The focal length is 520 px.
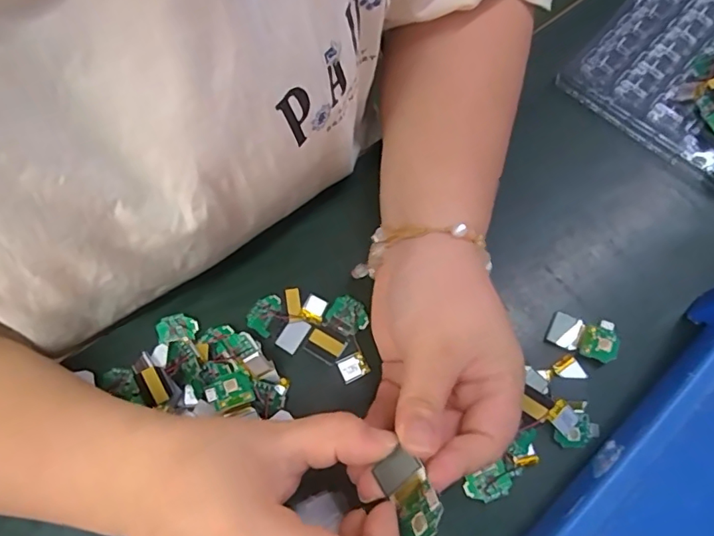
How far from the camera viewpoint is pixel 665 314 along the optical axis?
33.0 centimetres

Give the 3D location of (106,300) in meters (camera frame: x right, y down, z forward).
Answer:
(-0.137, 0.018, 0.281)

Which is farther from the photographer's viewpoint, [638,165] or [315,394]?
[638,165]

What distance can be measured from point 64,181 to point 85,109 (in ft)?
0.103

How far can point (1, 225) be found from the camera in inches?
8.00

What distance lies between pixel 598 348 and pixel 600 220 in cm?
8.9

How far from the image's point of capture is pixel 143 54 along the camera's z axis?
7.89 inches

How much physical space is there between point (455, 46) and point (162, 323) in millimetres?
244

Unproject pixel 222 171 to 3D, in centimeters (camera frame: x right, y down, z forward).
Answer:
(-6.2, -4.5, 23.9)

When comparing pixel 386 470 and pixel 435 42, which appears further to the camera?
pixel 435 42

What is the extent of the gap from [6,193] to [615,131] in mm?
369

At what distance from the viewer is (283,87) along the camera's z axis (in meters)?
0.230

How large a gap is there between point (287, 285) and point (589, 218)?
20.5 centimetres

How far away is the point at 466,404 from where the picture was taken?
244 millimetres

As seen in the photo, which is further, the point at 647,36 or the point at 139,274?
the point at 647,36

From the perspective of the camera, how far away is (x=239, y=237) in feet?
0.968

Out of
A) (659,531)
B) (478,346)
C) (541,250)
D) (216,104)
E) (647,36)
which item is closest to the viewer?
(216,104)

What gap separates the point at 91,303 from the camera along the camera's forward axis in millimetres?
277

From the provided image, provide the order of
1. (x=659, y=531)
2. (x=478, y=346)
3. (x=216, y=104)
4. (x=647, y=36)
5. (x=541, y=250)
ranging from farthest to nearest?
1. (x=647, y=36)
2. (x=541, y=250)
3. (x=659, y=531)
4. (x=478, y=346)
5. (x=216, y=104)

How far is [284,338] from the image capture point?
1.056ft

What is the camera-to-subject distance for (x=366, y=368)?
1.027 ft

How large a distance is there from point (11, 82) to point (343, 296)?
200 millimetres

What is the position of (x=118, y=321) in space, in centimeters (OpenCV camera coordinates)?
(-14.6, 3.3, 31.6)
